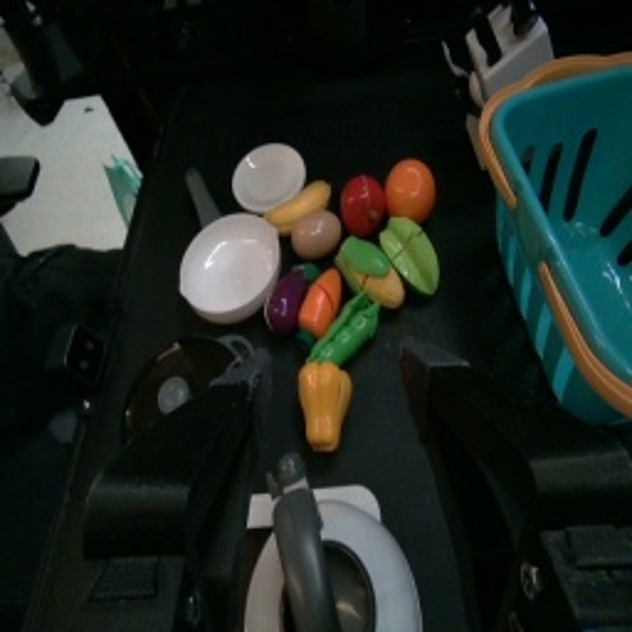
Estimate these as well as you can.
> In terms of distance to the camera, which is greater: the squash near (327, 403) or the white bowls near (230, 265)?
the white bowls
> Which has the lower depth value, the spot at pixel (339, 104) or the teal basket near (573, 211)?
the teal basket near (573, 211)
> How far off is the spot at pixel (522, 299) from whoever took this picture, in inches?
approx. 14.7 in
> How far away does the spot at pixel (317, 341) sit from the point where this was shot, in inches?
approx. 15.9 in
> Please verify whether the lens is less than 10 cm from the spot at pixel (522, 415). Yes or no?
yes
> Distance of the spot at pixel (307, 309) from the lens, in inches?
approx. 15.9 in
